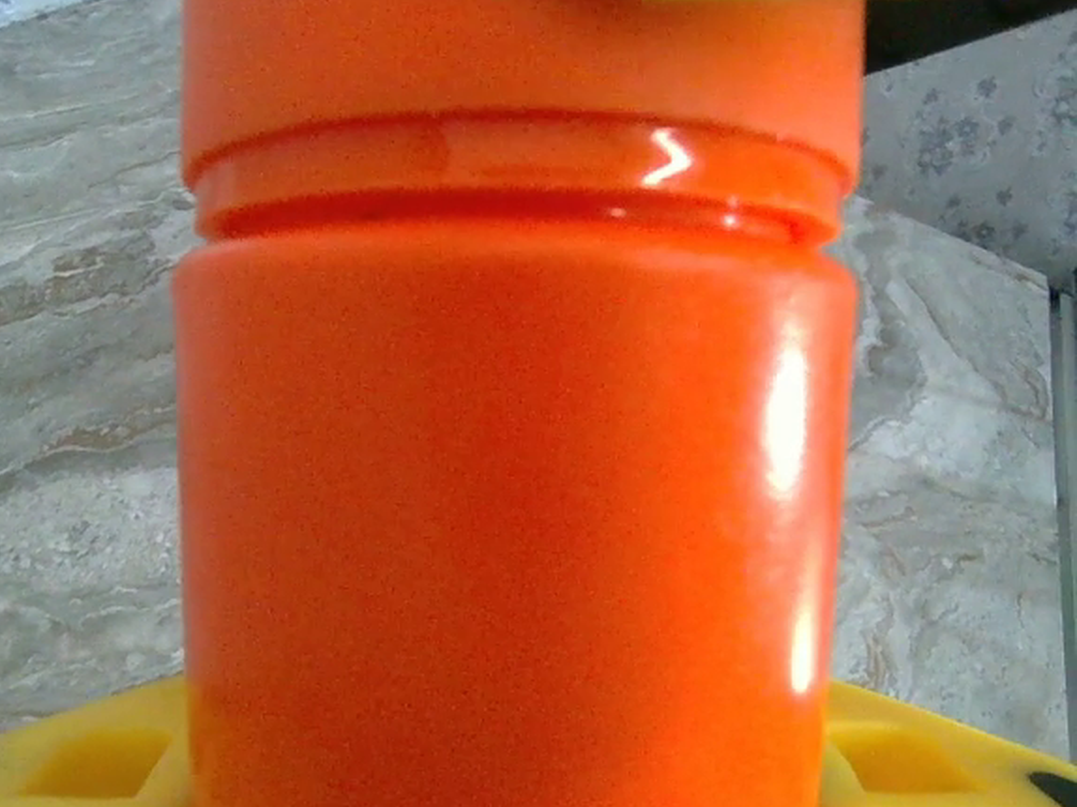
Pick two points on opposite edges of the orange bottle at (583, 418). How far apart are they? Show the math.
True size ≈ 5.0 cm
Edges: (182, 418), (845, 418)
Apparent size = 845 − 182 = 663 px
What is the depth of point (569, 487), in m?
0.046
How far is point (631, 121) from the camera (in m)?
0.046
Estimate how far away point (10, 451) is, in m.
0.293
